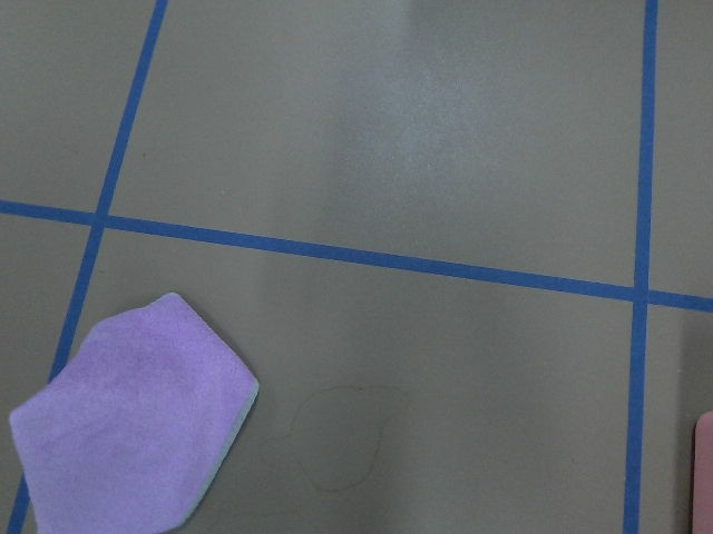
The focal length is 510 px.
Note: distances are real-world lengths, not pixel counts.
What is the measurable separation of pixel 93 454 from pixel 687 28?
0.52 m

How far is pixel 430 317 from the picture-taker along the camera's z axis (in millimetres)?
363

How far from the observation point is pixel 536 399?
34.9 centimetres

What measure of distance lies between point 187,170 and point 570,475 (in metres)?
0.35

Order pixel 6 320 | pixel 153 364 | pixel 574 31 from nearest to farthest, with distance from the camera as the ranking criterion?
pixel 153 364 → pixel 6 320 → pixel 574 31

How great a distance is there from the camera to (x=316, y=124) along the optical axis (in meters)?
0.40

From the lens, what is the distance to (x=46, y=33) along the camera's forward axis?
1.389ft

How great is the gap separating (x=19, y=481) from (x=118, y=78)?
307 mm

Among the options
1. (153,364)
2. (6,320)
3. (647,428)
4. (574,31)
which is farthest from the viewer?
(574,31)

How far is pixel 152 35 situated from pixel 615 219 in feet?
1.28

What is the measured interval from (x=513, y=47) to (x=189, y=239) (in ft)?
0.96

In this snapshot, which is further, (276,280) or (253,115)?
(253,115)

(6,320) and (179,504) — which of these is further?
(6,320)

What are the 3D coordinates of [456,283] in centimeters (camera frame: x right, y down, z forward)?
(7.0, 1.3, 36.8)

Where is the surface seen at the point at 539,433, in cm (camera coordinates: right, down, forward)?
(12.1, 11.2, 34.4)

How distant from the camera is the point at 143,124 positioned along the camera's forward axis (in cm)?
40.3

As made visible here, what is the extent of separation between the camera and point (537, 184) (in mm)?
381

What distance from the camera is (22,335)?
37.0 centimetres

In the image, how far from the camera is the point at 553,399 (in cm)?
34.8

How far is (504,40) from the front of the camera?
407mm

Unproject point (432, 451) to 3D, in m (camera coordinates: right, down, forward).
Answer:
(0.050, 0.124, 0.344)

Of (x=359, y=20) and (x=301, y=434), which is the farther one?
(x=359, y=20)

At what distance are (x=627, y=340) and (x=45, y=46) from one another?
50.4 centimetres
